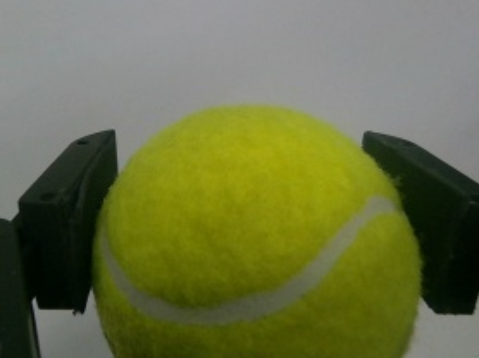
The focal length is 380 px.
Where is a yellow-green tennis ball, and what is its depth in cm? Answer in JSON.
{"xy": [257, 260], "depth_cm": 6.0}
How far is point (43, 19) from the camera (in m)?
0.232
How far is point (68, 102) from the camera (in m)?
0.220
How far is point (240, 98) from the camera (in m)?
0.246
